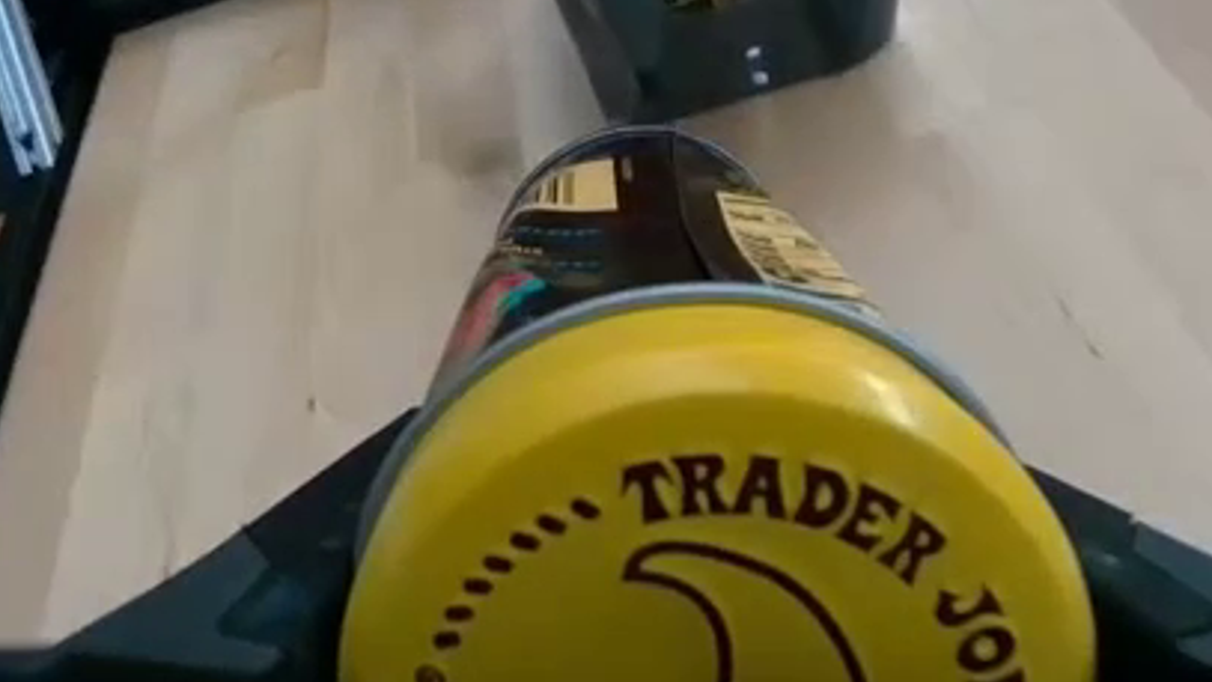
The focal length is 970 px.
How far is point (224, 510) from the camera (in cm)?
33.1
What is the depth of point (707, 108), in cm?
38.7
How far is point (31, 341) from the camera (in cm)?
41.2
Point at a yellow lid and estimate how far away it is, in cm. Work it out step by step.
Pixel: (719, 614)
Edges: (361, 564), (1076, 564)
Size in the image = 1076 - 361 = 715 px
Actual size ≈ 4.4 cm
Distance from the camera = focal length * actual size / size in the image = 970 * 4.4 / 715 = 6.0 cm
